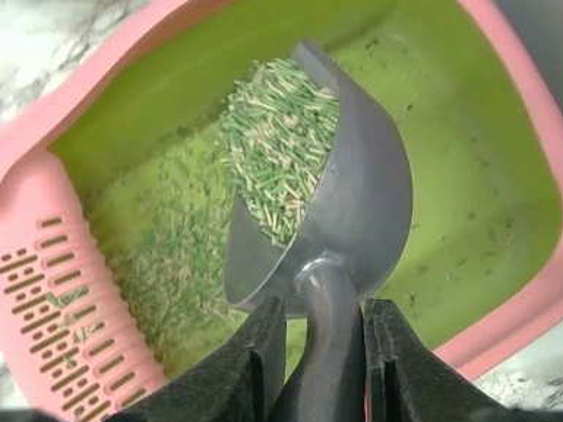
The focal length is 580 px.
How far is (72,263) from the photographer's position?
0.371m

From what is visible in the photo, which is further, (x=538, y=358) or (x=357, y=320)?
(x=538, y=358)

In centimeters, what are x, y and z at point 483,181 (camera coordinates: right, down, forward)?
(14.7, -2.1, 40.6)

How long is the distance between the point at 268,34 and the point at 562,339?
0.297 metres

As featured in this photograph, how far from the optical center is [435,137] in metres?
0.416

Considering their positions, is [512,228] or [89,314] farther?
[512,228]

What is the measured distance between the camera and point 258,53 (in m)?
0.416

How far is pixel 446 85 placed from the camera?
0.416 m

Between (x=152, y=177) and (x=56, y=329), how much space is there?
0.451 ft

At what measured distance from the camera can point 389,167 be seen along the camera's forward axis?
0.162 m

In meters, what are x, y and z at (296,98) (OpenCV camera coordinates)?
(0.006, -0.041, 0.213)

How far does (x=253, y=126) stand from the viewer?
0.730 feet

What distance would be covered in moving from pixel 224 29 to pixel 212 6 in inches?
1.98

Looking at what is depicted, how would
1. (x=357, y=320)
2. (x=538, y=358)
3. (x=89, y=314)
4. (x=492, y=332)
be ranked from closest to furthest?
(x=357, y=320)
(x=492, y=332)
(x=89, y=314)
(x=538, y=358)

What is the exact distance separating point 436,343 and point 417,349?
0.317 metres

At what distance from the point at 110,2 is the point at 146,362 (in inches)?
11.39

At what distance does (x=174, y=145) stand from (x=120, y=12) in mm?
119

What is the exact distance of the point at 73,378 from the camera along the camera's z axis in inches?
14.15

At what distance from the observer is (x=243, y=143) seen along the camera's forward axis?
0.224 metres

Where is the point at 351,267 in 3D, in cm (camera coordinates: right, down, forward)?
(2.0, 1.6, 15.8)

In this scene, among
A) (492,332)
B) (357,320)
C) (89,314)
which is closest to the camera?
(357,320)

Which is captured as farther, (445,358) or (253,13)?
(253,13)

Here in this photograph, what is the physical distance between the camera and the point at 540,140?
271 millimetres
